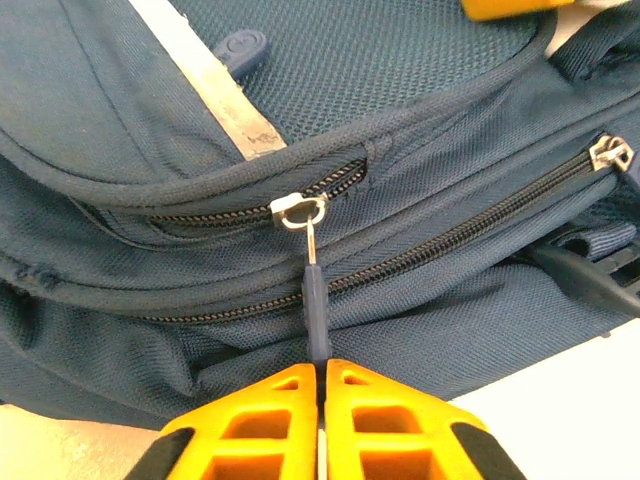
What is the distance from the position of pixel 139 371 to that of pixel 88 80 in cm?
8.1

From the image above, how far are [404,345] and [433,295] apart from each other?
0.017m

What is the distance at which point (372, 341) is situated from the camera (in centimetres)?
11.0

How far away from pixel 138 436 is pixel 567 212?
0.174m

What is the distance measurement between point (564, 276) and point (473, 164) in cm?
5.0

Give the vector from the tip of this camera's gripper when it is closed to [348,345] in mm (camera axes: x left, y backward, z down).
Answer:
(-8, -16, -4)

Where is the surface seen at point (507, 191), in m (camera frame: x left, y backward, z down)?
(-0.056, -0.113, -0.013)

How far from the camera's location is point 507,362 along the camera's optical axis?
113 mm

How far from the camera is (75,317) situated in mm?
112

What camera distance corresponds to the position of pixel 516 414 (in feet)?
0.513

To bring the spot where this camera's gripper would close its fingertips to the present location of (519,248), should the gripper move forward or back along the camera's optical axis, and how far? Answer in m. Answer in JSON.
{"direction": "forward", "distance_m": 0.025}

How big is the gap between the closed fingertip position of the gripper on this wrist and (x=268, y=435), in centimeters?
2.3

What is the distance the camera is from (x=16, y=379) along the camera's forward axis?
0.392 feet

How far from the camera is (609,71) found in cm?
12.1

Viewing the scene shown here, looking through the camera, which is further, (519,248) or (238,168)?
(519,248)

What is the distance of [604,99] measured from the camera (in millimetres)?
115

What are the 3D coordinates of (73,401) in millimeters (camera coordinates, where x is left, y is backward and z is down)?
(77, -122, 52)

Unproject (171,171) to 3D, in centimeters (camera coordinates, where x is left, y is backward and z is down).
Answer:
(3.4, -9.1, -1.5)

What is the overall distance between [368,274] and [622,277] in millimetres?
80

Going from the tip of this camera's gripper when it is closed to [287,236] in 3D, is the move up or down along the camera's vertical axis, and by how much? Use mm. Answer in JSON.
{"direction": "up", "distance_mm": 35}

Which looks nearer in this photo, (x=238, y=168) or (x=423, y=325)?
(x=238, y=168)

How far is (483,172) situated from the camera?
107mm

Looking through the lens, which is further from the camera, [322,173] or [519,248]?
[519,248]

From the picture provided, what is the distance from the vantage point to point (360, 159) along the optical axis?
9.2 cm

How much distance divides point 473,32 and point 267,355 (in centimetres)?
10.5
